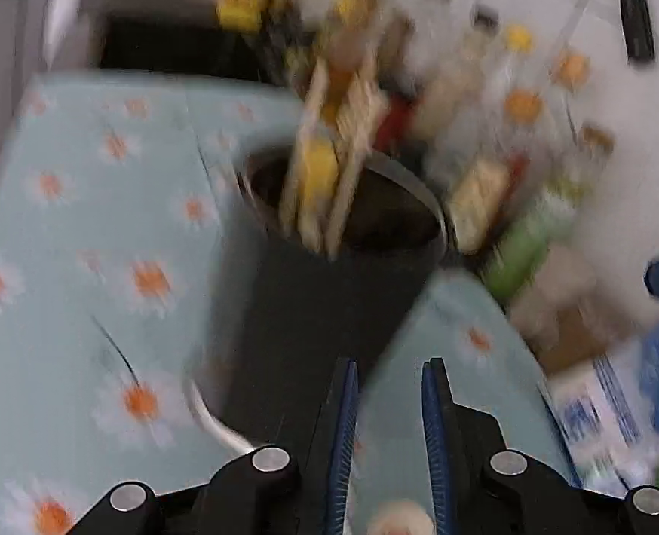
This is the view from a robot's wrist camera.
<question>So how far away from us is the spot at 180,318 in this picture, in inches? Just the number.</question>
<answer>12.9</answer>
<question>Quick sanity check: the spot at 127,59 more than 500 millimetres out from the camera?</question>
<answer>yes</answer>
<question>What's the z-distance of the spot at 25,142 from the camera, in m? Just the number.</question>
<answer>0.413</answer>
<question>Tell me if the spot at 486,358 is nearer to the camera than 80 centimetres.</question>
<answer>yes</answer>
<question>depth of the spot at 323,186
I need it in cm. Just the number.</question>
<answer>24.3</answer>
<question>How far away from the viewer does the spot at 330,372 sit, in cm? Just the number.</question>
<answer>21.5</answer>
